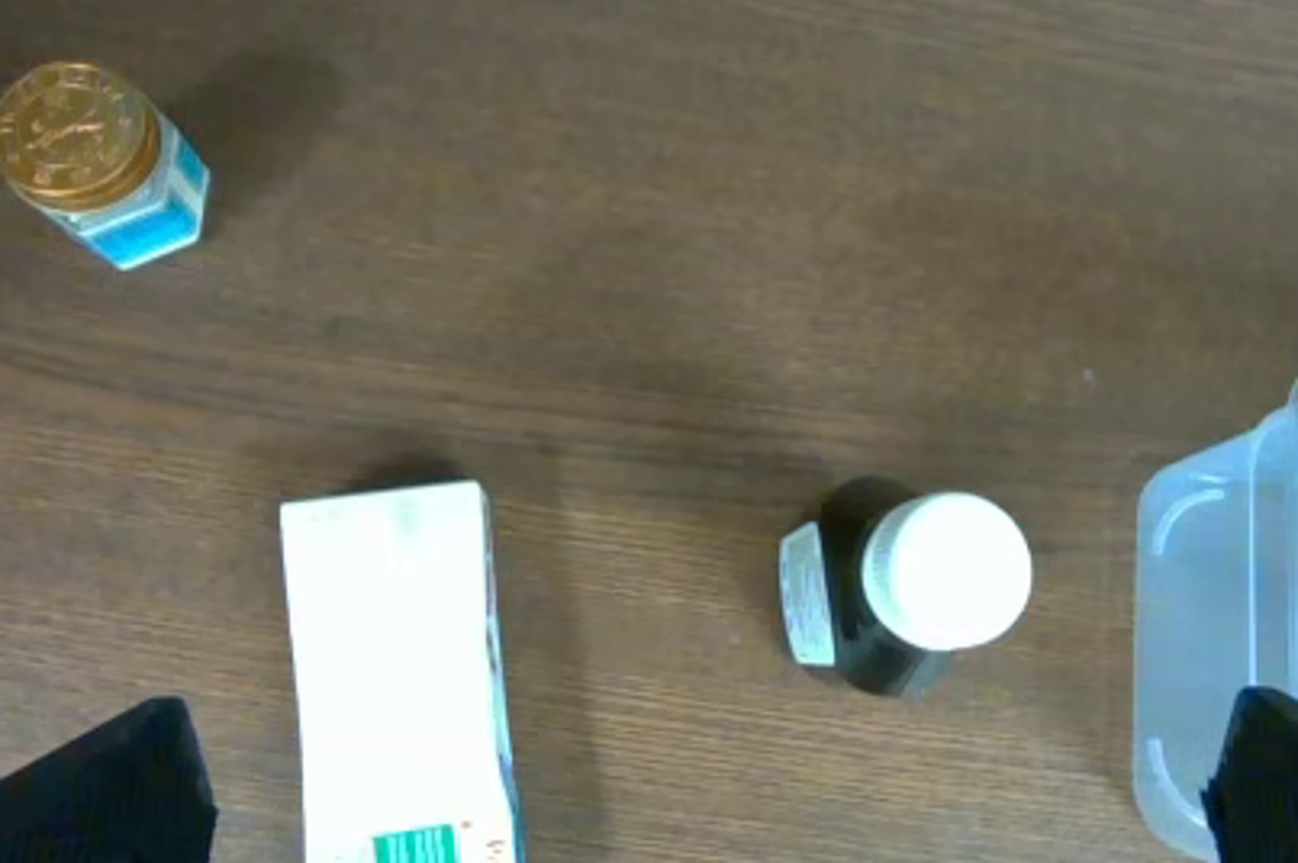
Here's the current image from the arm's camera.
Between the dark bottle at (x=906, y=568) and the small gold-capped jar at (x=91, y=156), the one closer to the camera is the dark bottle.
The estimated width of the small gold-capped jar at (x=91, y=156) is 1.5 in.
